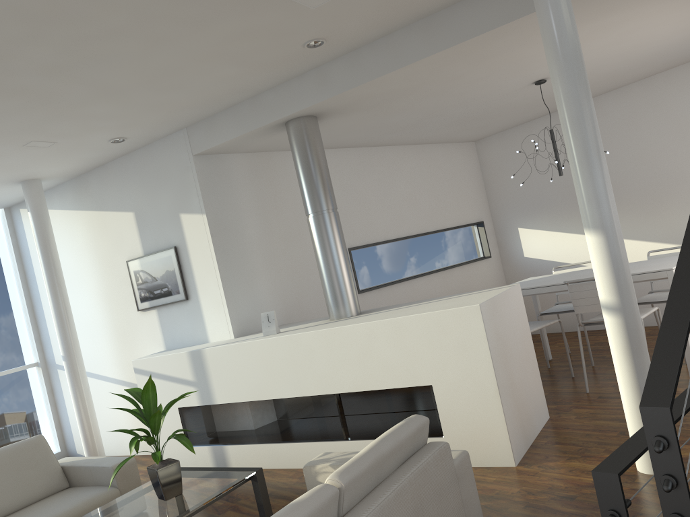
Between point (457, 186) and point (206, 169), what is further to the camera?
point (457, 186)

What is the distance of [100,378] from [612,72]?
194 inches

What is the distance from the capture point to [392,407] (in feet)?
11.0

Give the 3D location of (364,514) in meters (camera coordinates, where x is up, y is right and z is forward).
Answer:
(-0.71, 0.06, 1.77)

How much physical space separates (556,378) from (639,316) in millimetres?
2015

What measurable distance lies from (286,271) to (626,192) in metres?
3.25

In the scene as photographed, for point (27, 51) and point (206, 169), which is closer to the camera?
point (27, 51)

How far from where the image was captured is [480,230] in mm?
6516

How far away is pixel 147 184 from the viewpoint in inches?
180

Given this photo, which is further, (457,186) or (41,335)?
(457,186)

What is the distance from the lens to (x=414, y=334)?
321 cm

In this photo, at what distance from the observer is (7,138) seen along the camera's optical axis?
3667 mm

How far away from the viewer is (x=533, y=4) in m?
2.95

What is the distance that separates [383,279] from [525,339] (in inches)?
84.1

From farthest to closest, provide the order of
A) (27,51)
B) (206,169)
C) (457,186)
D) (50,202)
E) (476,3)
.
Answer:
(457,186)
(50,202)
(206,169)
(476,3)
(27,51)

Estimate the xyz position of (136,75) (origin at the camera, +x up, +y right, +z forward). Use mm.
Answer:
(1048, -1100, 3151)

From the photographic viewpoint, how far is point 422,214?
5.87 metres

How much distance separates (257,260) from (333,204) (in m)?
0.90

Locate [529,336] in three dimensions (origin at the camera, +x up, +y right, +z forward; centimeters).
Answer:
(-38, 112, 361)

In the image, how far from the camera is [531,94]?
483 cm

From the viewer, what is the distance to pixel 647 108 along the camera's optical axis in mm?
5254

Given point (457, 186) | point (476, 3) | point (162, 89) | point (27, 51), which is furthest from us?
point (457, 186)

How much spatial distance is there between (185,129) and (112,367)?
2170 mm
